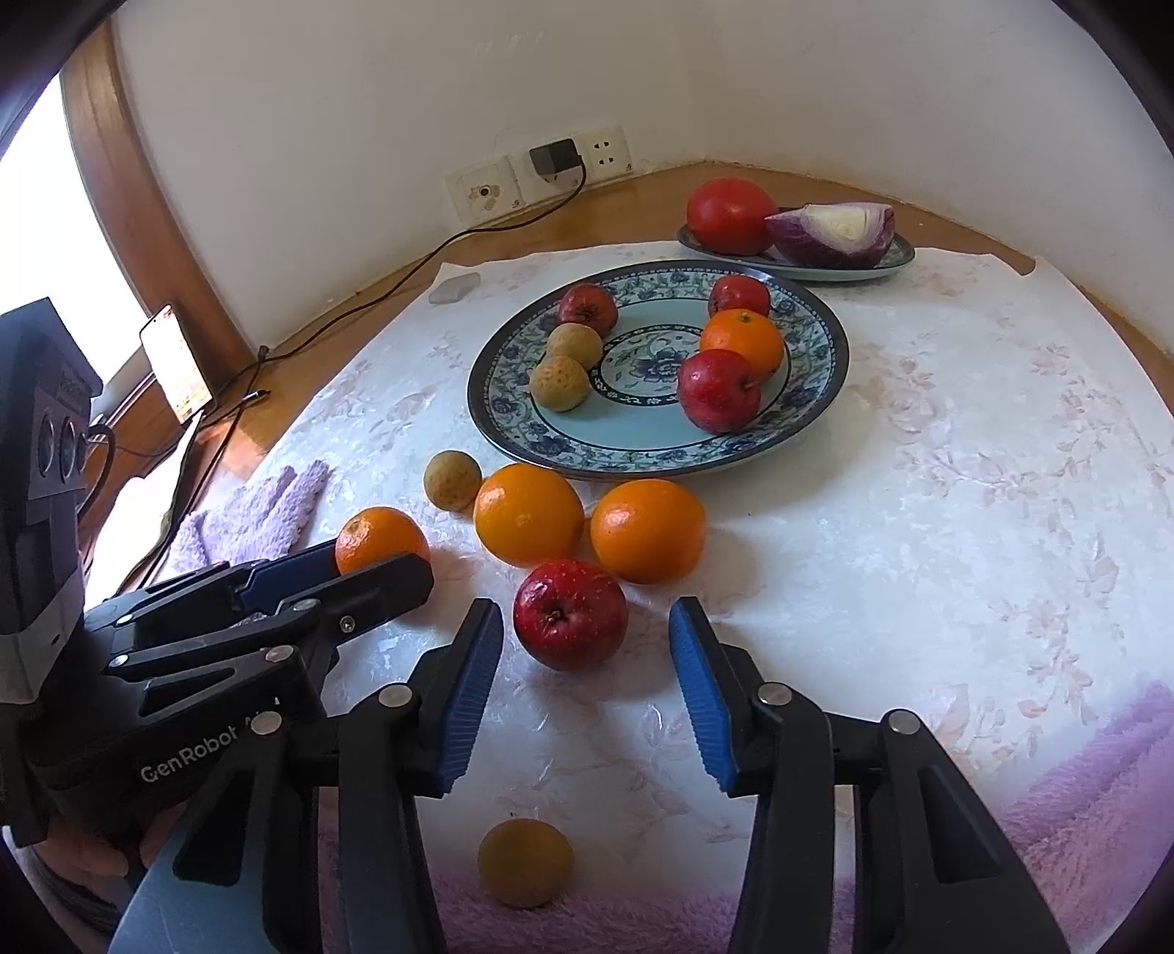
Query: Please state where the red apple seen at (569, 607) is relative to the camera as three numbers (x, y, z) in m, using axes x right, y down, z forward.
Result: (-0.005, 0.028, 0.109)
